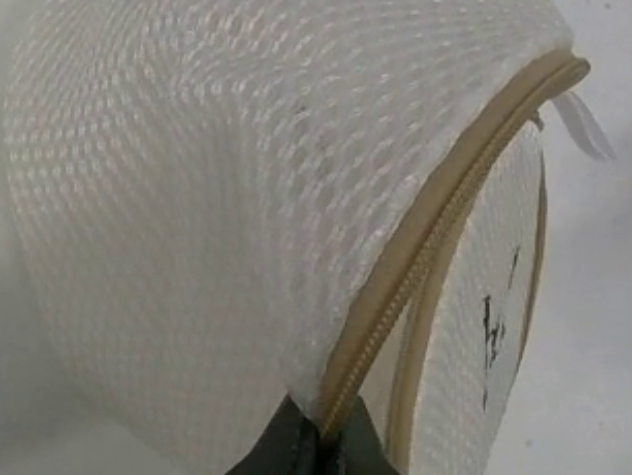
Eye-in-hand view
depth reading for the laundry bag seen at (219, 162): 6.3 inches.
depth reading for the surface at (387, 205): 5.3 inches.
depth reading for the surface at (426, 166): 5.4 inches.
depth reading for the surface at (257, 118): 6.0 inches.
